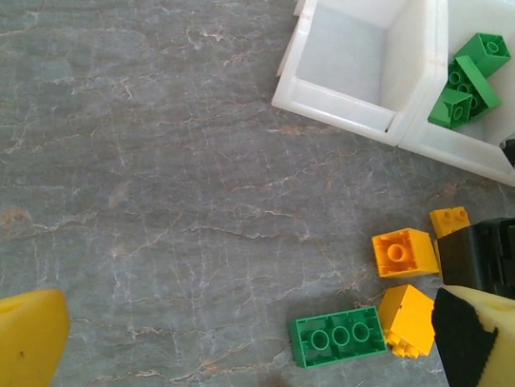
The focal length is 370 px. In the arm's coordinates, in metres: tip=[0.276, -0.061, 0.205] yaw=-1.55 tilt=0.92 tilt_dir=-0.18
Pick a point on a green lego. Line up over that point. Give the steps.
Green lego: at (345, 335)
Going straight down, the gripper lands at: (184, 332)
Gap right in the image: about 0.113 m
Gap up in the image: about -0.002 m
Image right, in the arm's axes = (cos(yaw), sin(yaw)) = (cos(-1.55), sin(-1.55)) = (0.021, -1.000)
Image up, in the arm's axes = (-sin(yaw), cos(yaw)) = (1.000, 0.021)
Move = gap right * image right + gap up * image up = 0.113 * (0.021, -1.000) + (-0.002) * (1.000, 0.021) = (0.000, -0.113) m
New position = tip + move = (0.276, -0.061) + (0.000, -0.113) = (0.276, -0.174) m
Distance to move = sqrt(0.000^2 + (-0.113)^2) = 0.113 m
Already lined up (within 0.02 m)? 0.113 >= 0.02, so no
